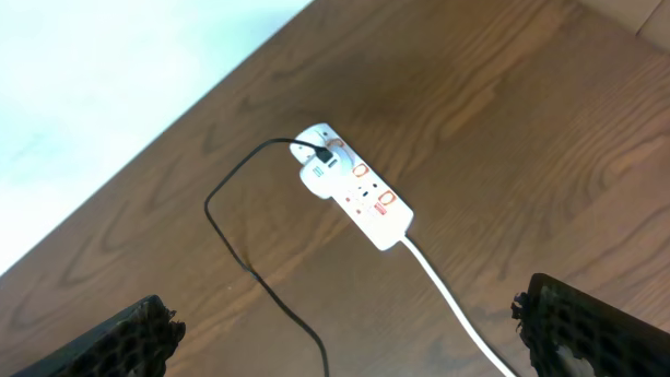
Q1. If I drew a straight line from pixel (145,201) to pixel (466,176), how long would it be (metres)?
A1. 0.512 m

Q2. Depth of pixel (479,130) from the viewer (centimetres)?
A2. 48.4 cm

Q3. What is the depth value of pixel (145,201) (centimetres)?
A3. 59.8 cm

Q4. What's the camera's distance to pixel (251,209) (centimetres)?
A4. 54.1 cm

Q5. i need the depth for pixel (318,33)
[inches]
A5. 23.9 in

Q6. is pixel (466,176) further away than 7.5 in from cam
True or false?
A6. true

